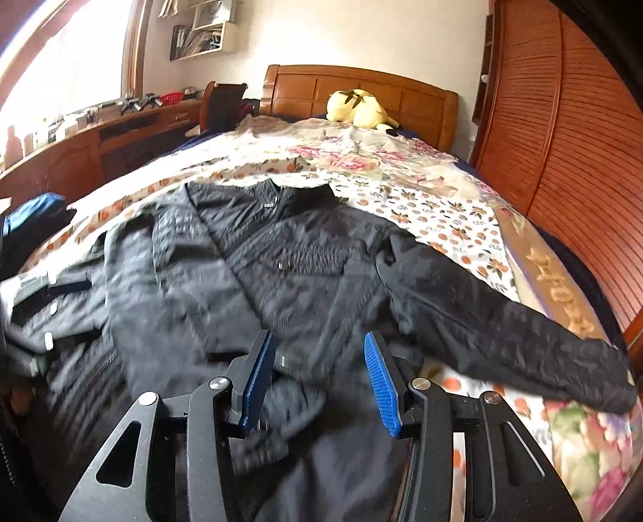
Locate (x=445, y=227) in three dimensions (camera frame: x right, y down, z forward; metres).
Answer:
(0.275, -0.105, 0.485)

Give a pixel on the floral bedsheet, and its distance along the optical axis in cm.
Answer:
(434, 209), 56.4 cm

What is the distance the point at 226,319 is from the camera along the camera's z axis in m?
0.230

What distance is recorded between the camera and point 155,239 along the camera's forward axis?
0.325 metres

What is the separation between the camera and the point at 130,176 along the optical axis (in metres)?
0.616

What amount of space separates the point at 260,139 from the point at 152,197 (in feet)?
2.482

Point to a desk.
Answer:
(93, 137)

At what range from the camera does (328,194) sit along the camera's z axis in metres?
0.479

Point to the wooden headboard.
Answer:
(362,86)

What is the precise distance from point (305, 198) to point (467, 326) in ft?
1.135

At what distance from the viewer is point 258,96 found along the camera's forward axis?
158.0 centimetres

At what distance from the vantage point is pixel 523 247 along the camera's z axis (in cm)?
42.8

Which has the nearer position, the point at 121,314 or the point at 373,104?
the point at 121,314

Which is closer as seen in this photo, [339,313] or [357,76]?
[339,313]

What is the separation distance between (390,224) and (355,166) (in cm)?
48.4

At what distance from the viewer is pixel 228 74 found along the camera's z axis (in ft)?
4.811

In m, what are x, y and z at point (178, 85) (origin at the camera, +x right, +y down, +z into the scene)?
(-1.253, -1.694, 1.437)

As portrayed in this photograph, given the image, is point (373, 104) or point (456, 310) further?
point (373, 104)

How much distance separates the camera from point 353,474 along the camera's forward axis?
130 millimetres

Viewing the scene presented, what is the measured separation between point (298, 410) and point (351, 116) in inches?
63.84
